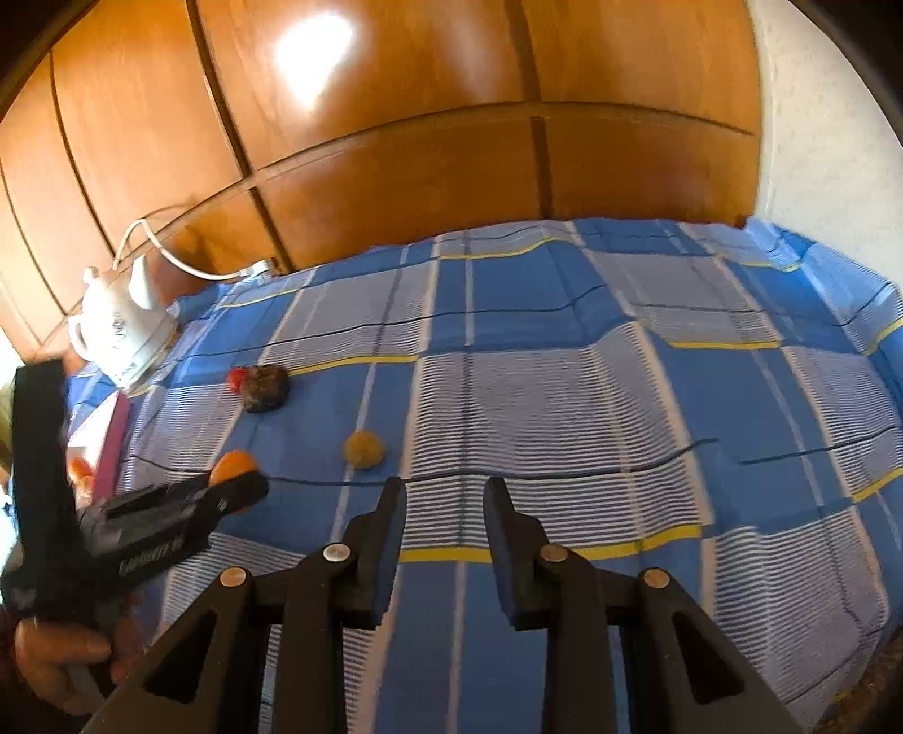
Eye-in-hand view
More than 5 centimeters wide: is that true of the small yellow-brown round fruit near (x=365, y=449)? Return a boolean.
false
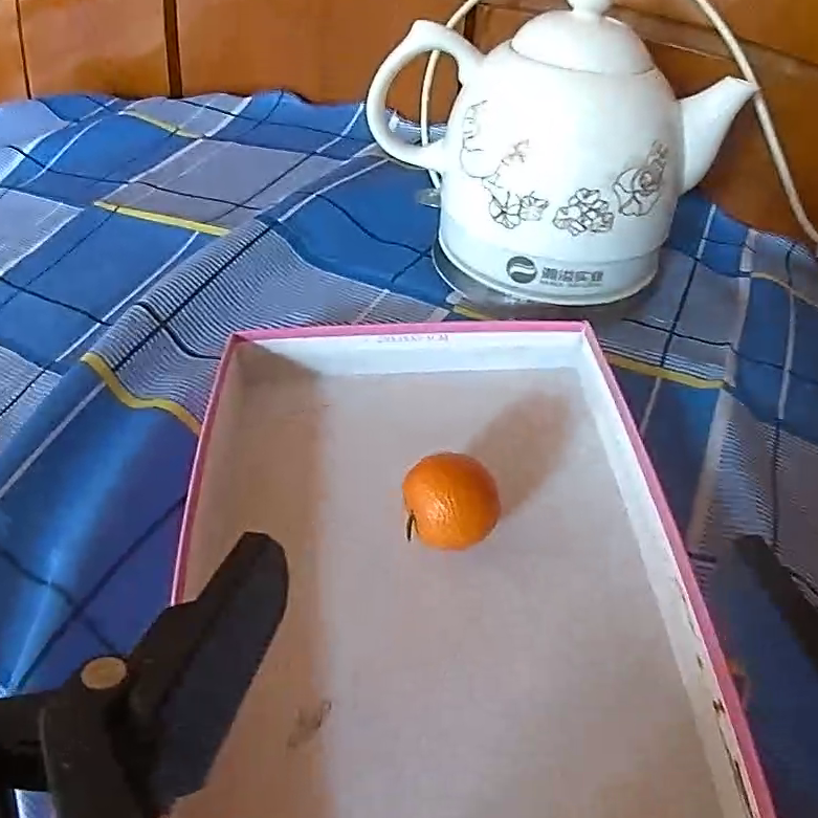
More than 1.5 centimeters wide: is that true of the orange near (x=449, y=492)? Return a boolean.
true
